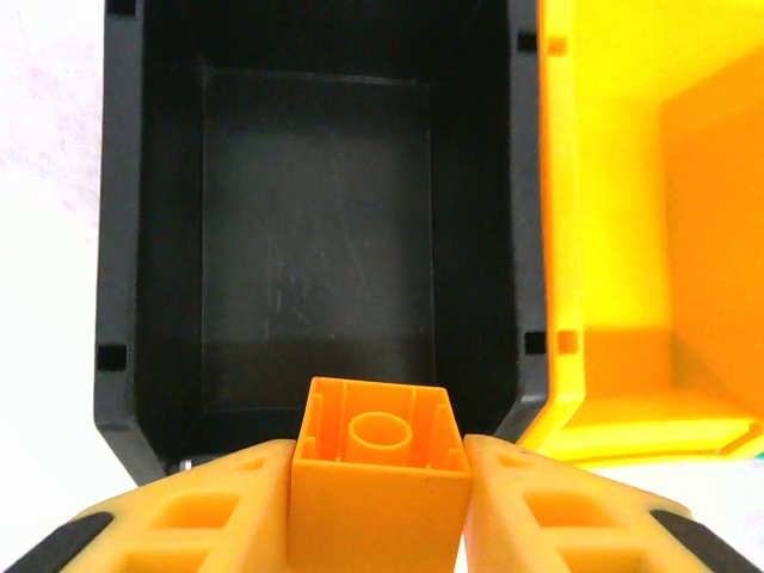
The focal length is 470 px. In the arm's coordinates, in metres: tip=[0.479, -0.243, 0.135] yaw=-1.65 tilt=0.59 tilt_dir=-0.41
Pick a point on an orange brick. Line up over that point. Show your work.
Orange brick: pixel (377, 432)
Going straight down, the gripper lands at: (379, 465)
Offset right in the picture ≈ 0.001 m
Offset up in the picture ≈ 0.006 m
Picture right, in the arm's axes = (cos(yaw), sin(yaw)) = (cos(-1.65), sin(-1.65)) = (-0.079, -0.997)
Picture up, in the arm's axes = (-sin(yaw), cos(yaw)) = (0.997, -0.079)
Move = offset right × picture right + offset up × picture up = 0.001 × (-0.079, -0.997) + 0.006 × (0.997, -0.079) = (0.006, -0.001) m
New position = tip + move = (0.479, -0.243) + (0.006, -0.001) = (0.485, -0.244) m
Distance to move = √(0.006² + (-0.001)²) = 0.006 m
Lined up already (within 0.02 m)? 0.006 < 0.02, so yes
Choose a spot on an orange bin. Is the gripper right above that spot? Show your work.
Orange bin: pixel (621, 239)
Going straight down, the gripper lands at: (379, 465)
Offset right in the picture ≈ 0.143 m
Offset up in the picture ≈ 0.070 m
Picture right, in the arm's axes = (cos(yaw), sin(yaw)) = (cos(-1.65), sin(-1.65)) = (-0.079, -0.997)
Picture up, in the arm's axes = (-sin(yaw), cos(yaw)) = (0.997, -0.079)
Move = offset right × picture right + offset up × picture up = 0.143 × (-0.079, -0.997) + 0.070 × (0.997, -0.079) = (0.058, -0.148) m
New position = tip + move = (0.479, -0.243) + (0.058, -0.148) = (0.537, -0.391) m
Distance to move = √(0.058² + (-0.148)²) = 0.159 m
Lined up (within 0.02 m)? 0.159 ≥ 0.02, so no
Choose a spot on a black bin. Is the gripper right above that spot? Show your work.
Black bin: pixel (119, 239)
Going straight down, the gripper lands at: (379, 465)
Offset right in the picture ≈ -0.058 m
Offset up in the picture ≈ 0.051 m
Picture right, in the arm's axes = (cos(yaw), sin(yaw)) = (cos(-1.65), sin(-1.65)) = (-0.079, -0.997)
Picture up, in the arm's axes = (-sin(yaw), cos(yaw)) = (0.997, -0.079)
Move = offset right × picture right + offset up × picture up = -0.058 × (-0.079, -0.997) + 0.051 × (0.997, -0.079) = (0.055, 0.054) m
New position = tip + move = (0.479, -0.243) + (0.055, 0.054) = (0.534, -0.189) m
Distance to move = √(0.055² + 0.054²) = 0.077 m
Lined up (within 0.02 m)? 0.077 ≥ 0.02, so no
